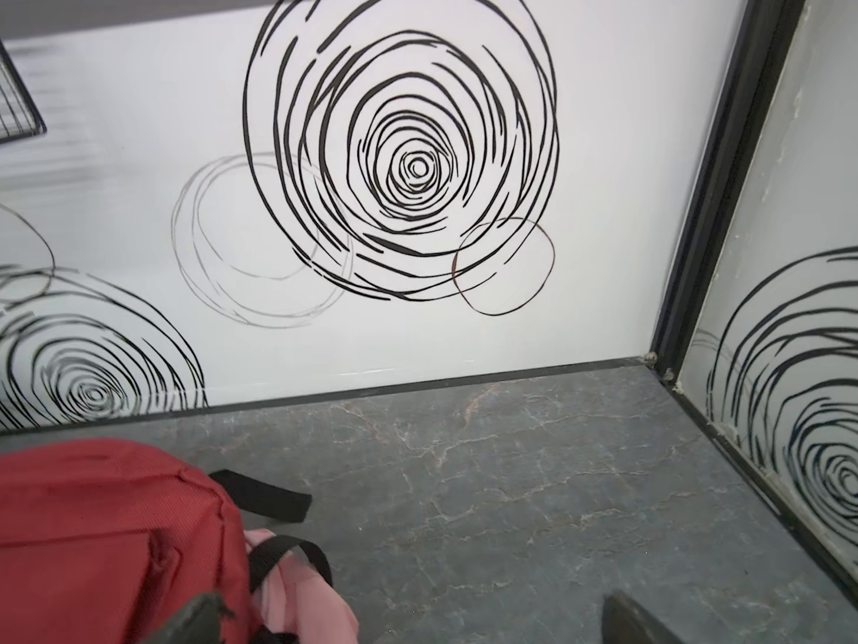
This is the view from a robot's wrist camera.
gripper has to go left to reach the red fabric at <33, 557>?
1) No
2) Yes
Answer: 2) Yes
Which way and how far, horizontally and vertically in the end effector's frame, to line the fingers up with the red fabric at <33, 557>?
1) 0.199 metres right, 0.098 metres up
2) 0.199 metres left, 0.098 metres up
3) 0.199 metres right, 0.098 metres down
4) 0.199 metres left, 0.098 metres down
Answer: 4) 0.199 metres left, 0.098 metres down
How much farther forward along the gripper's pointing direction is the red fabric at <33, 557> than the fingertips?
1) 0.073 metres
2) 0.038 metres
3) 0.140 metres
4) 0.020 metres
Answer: 1) 0.073 metres
